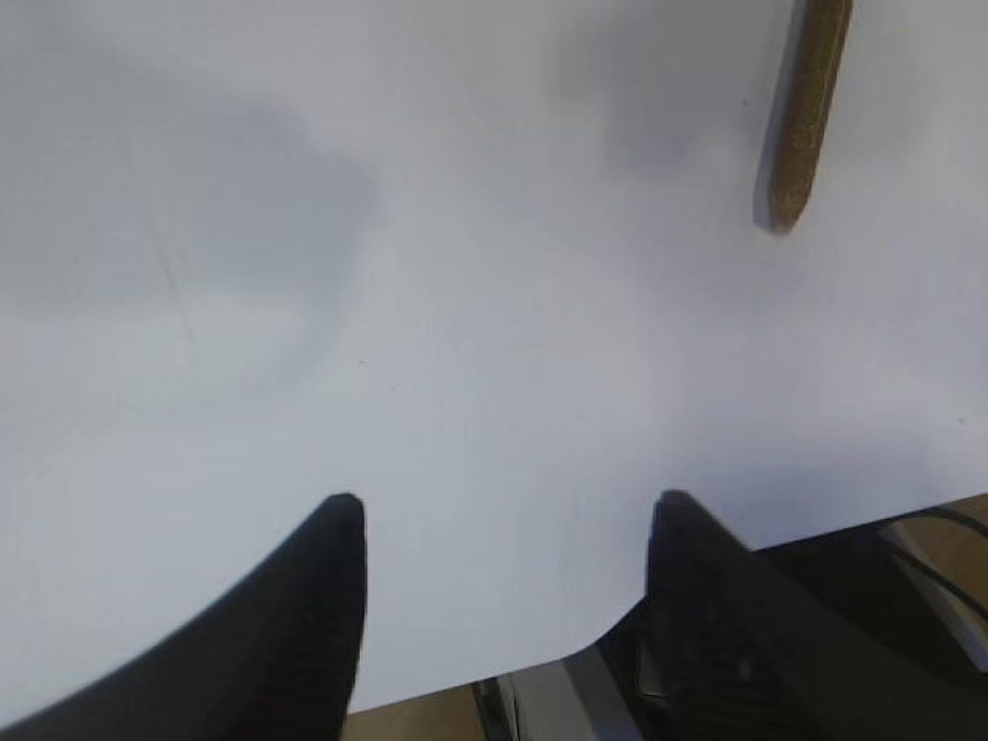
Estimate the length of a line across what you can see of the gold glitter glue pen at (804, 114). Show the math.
Physical size ≈ 1.4 cm
Edge pixels: (784, 110), (826, 119)
Apparent size = √((826 - 784)² + (119 - 110)²) = 43 px
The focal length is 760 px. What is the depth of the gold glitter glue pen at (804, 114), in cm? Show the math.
Distance = focal length × physical size / apparent size = 760 × 1.4 / 43 = 24.7 cm
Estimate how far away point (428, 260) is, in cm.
26.7
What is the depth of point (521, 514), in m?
0.290
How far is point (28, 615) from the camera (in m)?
0.271
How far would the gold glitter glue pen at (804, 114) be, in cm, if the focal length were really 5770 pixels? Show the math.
Distance = focal length × physical size / apparent size = 5770 × 1.4 / 43 = 187.9 cm
